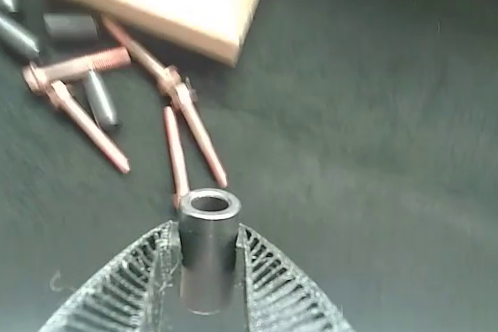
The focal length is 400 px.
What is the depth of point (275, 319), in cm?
9.2
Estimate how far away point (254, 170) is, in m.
0.308
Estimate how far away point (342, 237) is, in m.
0.310
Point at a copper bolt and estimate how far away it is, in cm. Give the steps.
Location: (71, 70)
Endpoints: (25, 79), (130, 61)
Apparent size = sqrt((130 - 25)**2 + (79 - 61)**2) = 107 px
Physical size ~ 7.6 cm
Distance = focal length * physical size / apparent size = 400 * 7.6 / 107 = 28.4 cm
